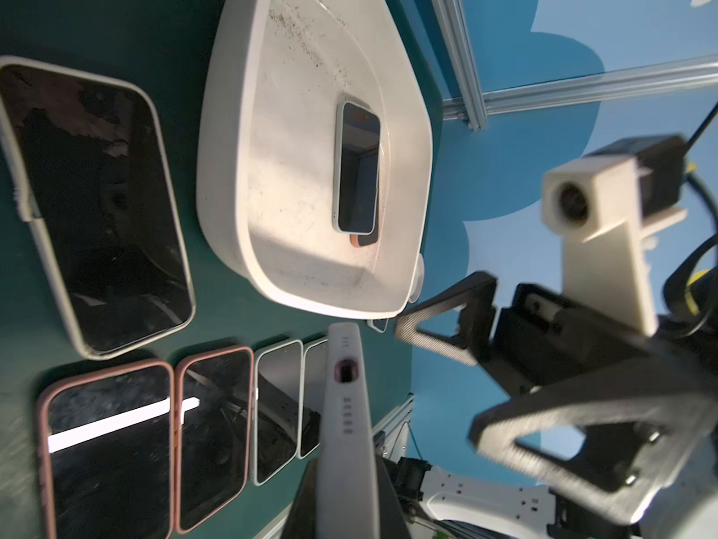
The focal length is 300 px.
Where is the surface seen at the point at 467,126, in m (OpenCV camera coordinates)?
(0.269, -0.328, 0.784)

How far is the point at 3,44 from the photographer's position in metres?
0.149

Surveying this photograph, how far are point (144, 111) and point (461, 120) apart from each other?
75.4 centimetres

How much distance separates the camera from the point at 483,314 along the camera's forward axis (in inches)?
8.50

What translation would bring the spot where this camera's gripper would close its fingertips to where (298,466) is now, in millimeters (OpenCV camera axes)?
(-81, 197, 305)

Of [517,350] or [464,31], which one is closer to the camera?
[517,350]

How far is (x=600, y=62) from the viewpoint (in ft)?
2.065

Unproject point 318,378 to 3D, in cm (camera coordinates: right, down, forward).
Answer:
(-5.6, 14.2, 40.3)

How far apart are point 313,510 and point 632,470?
13.4cm

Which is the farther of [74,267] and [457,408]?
[457,408]

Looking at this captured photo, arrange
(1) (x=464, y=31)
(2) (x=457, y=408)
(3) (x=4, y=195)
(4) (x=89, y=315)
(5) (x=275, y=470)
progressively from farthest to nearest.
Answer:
(2) (x=457, y=408)
(1) (x=464, y=31)
(5) (x=275, y=470)
(4) (x=89, y=315)
(3) (x=4, y=195)

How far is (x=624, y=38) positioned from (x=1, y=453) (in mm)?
915

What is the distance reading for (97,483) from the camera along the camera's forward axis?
185 millimetres

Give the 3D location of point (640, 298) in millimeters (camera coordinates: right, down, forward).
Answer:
(127, 13, 139)

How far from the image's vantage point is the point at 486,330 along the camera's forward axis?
22.0cm

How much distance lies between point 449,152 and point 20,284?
2.673ft

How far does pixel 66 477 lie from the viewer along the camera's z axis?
17.0 centimetres

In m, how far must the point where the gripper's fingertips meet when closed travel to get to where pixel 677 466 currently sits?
0.135

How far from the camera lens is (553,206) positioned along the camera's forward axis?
0.497 feet

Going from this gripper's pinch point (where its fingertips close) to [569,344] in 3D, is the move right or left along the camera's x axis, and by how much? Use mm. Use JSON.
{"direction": "right", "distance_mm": 120}

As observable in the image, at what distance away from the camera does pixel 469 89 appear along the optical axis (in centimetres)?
65.1

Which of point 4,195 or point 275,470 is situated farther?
point 275,470

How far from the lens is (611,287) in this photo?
0.149 meters

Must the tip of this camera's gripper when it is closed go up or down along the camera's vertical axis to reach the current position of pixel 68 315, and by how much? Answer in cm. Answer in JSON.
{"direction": "up", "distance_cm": 3.2}

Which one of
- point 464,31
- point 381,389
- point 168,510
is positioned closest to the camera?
point 168,510

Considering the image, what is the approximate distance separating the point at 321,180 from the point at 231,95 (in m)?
0.185

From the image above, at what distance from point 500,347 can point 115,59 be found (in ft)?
1.002
